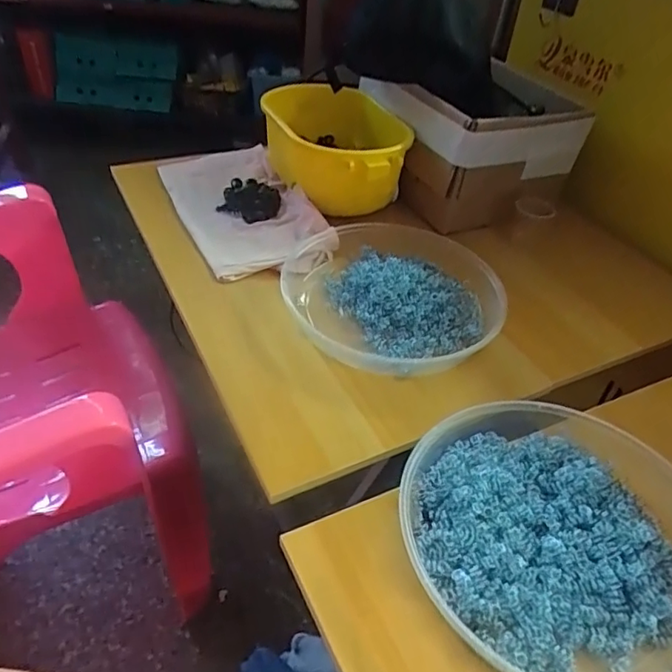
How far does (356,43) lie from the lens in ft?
2.610

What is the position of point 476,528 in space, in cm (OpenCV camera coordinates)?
(10.2, 13.9, 40.9)

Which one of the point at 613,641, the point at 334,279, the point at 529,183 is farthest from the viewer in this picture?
the point at 529,183

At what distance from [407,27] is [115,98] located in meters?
1.141

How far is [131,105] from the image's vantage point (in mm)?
1671

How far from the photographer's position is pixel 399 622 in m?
0.392

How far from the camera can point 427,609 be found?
38.6 centimetres

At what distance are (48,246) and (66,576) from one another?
50.3 cm

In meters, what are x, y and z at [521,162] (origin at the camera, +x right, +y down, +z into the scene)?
(0.230, -0.215, 0.703)

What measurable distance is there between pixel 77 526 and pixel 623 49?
41.47 inches

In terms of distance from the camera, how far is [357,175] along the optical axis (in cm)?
66.2

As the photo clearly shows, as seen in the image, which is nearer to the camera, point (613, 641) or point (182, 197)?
point (613, 641)

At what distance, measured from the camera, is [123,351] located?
862mm

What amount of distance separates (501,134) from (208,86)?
4.383ft

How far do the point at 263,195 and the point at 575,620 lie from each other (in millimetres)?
574

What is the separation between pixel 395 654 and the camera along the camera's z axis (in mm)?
389

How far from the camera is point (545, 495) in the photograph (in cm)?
43.7

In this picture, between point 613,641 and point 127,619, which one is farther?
point 127,619

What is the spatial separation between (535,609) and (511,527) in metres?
0.056

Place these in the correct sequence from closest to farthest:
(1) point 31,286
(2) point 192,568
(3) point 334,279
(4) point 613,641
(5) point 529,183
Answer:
(4) point 613,641 < (3) point 334,279 < (5) point 529,183 < (1) point 31,286 < (2) point 192,568

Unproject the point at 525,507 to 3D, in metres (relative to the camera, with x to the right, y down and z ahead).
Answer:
(0.142, 0.129, 0.427)

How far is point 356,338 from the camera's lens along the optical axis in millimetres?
578

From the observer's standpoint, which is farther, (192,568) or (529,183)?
(192,568)
